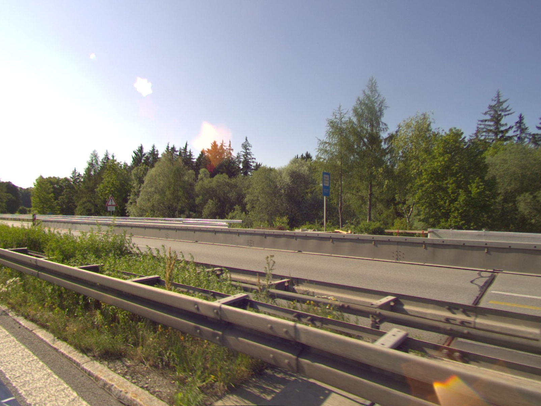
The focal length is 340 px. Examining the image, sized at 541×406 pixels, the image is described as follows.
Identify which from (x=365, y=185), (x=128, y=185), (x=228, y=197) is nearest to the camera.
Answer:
(x=365, y=185)

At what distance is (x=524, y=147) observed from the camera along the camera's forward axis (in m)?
28.4

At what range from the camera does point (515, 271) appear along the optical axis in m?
8.81

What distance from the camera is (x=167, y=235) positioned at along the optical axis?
17.8 m

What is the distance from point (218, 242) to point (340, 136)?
35.7ft

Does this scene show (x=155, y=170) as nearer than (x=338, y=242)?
No

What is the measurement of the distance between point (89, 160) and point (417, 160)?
4212 centimetres

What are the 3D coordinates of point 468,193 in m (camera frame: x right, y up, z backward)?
(9.39, 0.43, -16.76)

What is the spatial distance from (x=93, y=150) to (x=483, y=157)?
1776 inches

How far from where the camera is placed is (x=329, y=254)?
1182cm

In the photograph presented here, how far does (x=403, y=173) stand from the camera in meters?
21.5

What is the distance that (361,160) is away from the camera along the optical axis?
23185mm

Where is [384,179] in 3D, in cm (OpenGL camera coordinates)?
(650, 129, -1979)

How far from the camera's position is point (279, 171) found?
4629 cm

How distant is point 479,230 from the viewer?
15.1 m

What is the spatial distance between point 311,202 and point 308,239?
1097 inches

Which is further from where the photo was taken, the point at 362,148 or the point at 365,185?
the point at 365,185

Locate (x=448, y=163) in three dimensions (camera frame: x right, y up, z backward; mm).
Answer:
(8864, 1913, -17501)

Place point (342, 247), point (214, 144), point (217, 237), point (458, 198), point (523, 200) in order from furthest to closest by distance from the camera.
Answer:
point (214, 144) > point (523, 200) > point (458, 198) > point (217, 237) > point (342, 247)

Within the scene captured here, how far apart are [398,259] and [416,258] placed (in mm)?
487

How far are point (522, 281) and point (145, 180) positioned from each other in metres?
62.2

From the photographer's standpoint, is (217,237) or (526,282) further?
(217,237)

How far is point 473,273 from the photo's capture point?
8.73 metres
